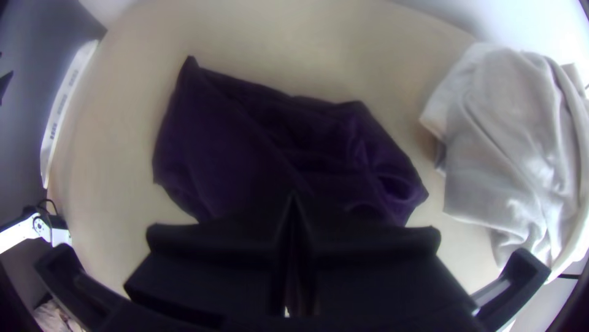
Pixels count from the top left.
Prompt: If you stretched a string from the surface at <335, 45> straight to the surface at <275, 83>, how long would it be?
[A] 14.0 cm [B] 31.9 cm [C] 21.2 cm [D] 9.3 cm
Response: D

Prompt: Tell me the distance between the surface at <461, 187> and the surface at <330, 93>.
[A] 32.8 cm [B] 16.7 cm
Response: B

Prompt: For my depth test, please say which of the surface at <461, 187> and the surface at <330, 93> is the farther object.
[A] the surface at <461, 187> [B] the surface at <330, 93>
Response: B

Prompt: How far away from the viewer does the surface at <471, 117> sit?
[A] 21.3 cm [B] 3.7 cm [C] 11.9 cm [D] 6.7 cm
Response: C

